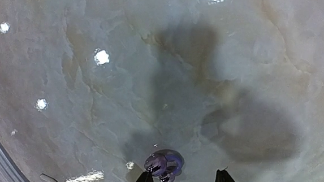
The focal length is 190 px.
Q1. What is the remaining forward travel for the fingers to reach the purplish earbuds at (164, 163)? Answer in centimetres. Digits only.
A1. 3.6

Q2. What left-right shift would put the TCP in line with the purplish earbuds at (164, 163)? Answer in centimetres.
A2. left: 1.4

